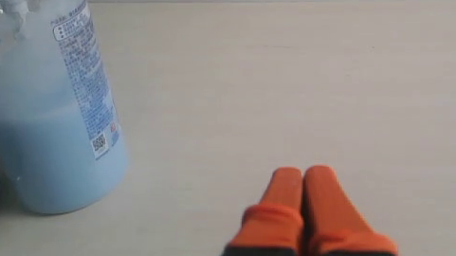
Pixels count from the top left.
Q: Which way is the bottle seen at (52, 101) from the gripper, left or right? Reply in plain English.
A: Left, as far as I can tell.
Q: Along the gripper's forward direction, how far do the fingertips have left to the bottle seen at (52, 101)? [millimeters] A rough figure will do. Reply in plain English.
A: 188mm along the approach axis.
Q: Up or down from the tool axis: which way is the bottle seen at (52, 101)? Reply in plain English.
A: It's down.
